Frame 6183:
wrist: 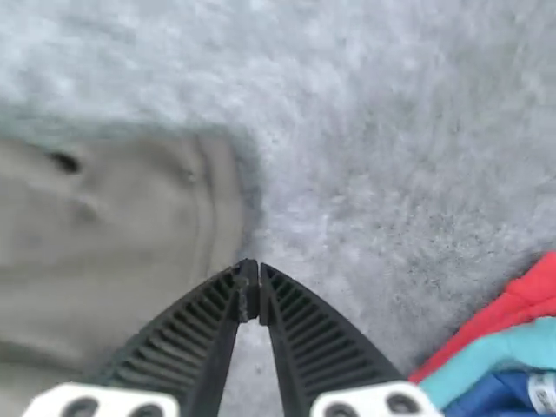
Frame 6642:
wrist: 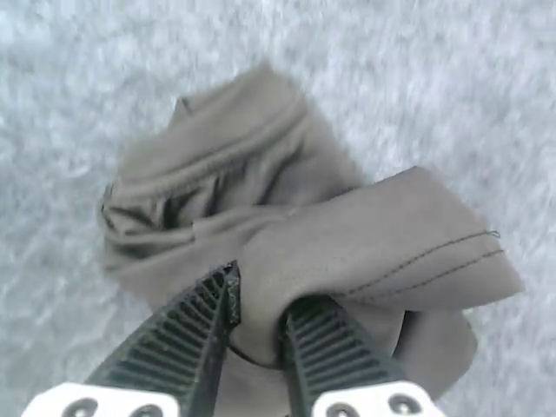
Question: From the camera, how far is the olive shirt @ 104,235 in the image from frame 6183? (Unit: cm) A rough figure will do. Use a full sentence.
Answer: The z-distance from the camera to the olive shirt @ 104,235 in the image from frame 6183 is 17 centimeters.

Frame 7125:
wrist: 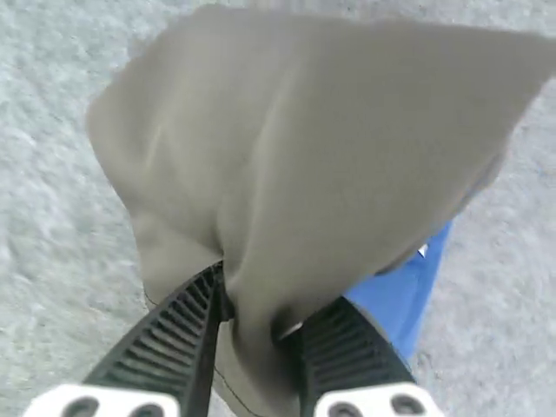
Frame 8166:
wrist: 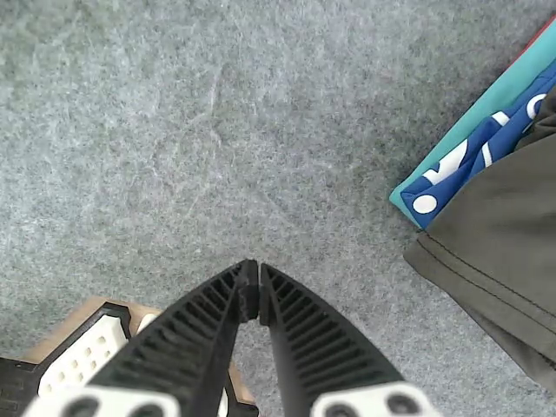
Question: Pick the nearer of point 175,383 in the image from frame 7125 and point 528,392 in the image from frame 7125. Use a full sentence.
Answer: Checking point 175,383 in the image from frame 7125 against point 528,392 in the image from frame 7125, the one with less depth is point 175,383 in the image from frame 7125.

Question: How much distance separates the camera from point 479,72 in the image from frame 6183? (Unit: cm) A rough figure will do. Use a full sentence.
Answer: Measured from the camera, point 479,72 in the image from frame 6183 is 16 centimeters away.

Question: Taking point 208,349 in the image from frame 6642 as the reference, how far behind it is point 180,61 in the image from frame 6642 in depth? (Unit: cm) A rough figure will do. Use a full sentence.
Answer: Point 180,61 in the image from frame 6642 is more remote from the camera than point 208,349 in the image from frame 6642 by 9 centimeters.

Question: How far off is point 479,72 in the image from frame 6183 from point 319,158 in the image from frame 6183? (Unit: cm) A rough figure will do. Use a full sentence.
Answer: Point 319,158 in the image from frame 6183 and point 479,72 in the image from frame 6183 sit about 7 centimeters from each other.

